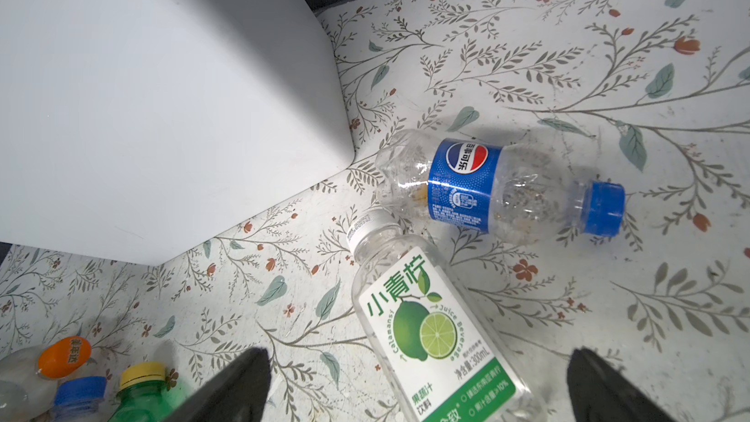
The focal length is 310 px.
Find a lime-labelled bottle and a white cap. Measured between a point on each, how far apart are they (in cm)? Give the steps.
Lime-labelled bottle: at (473, 410), depth ≈ 15.6 cm
White cap: at (375, 218), depth ≈ 22.5 cm
Gap in the image plane ≈ 10.4 cm
Depth gap = 22.5 - 15.6 = 6.9 cm
Total distance = √(gap in the image plane² + depth gap²) = √(10.4² + 6.9²) = 12.5 cm
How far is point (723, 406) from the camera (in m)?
0.155
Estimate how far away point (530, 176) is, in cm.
17.8
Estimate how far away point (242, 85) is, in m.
0.195
